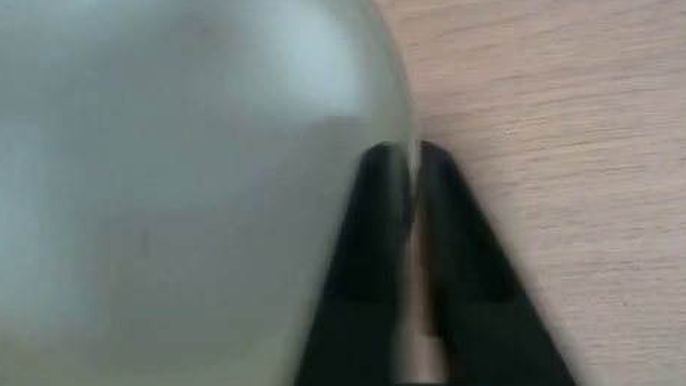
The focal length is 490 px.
Input: Camera-to-point at column 602, row 336 range? Reply in plain English.
Output: It's roughly 13.6 centimeters from the lens.
Input: Guess how far the point at column 33, row 30 is from the lens. Reply in plain English.
Output: Roughly 15.5 centimeters.
Input: How far is it from the point at column 324, row 37 over to the point at column 190, row 137? Reply in plain English.
Output: The distance is about 5.2 centimeters.
Input: Next, the distance between the point at column 192, row 156 and the point at column 624, row 205. Reply in plain English.
Output: About 13.3 centimeters.
Input: From this vantage point, how far off is the point at column 591, row 70? Reply in plain English.
Output: 15.0 centimeters from the camera.
